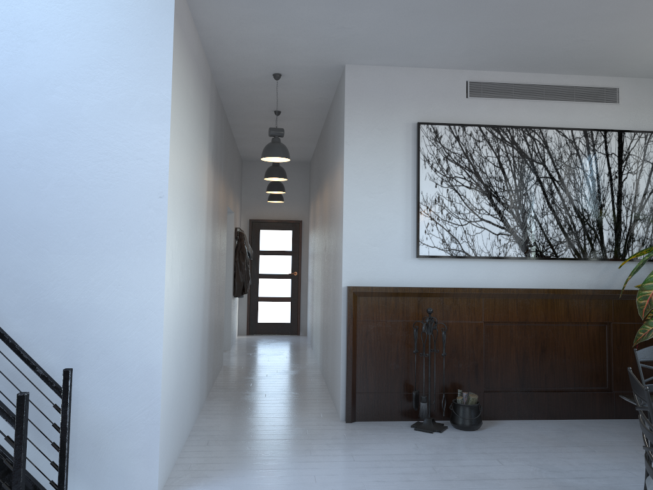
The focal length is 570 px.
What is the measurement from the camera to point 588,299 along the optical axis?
5385mm

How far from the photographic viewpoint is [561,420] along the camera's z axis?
5.28m

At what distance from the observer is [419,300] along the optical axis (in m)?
5.24

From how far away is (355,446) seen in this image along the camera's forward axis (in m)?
4.45

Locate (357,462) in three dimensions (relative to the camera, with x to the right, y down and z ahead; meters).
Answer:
(0.22, 1.74, 4.09)

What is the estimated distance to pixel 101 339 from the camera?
3.45m

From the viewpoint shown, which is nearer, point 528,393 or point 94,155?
point 94,155

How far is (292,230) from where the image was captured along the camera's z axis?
1089 cm

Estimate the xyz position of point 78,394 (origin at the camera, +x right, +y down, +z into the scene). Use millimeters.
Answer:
(-1501, 1043, 3424)

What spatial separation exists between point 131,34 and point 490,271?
370 cm

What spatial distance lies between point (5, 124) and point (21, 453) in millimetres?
1983

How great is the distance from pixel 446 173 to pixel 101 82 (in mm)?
3138

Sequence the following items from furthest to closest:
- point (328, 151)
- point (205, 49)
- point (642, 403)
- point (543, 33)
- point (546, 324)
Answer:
point (328, 151) → point (546, 324) → point (205, 49) → point (543, 33) → point (642, 403)

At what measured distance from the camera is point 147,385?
3.46m

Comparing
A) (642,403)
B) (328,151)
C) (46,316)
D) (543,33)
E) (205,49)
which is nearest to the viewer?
(642,403)

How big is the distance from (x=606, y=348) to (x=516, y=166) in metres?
1.94

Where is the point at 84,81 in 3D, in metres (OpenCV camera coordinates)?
(-1.52, -0.88, 3.54)

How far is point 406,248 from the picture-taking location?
529 cm

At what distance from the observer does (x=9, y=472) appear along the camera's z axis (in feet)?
10.1

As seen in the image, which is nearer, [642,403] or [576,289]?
[642,403]

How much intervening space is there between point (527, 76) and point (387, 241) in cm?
213

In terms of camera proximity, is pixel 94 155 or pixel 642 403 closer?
pixel 642 403

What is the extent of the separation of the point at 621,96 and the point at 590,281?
1.86 meters
